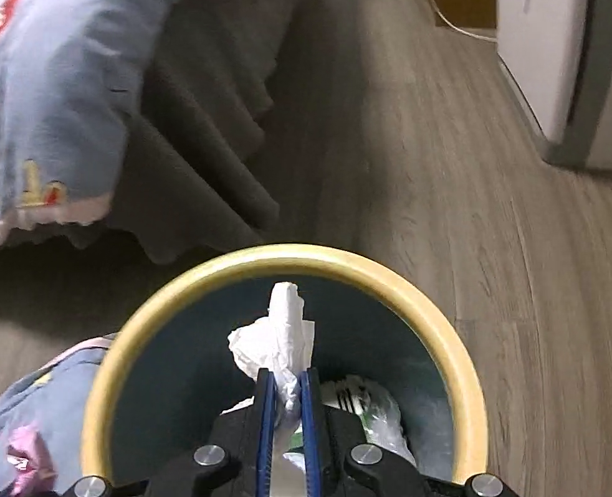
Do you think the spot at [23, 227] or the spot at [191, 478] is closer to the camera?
The spot at [191, 478]
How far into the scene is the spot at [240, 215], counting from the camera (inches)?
Around 18.7 inches
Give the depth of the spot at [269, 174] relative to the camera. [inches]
Around 28.3 inches
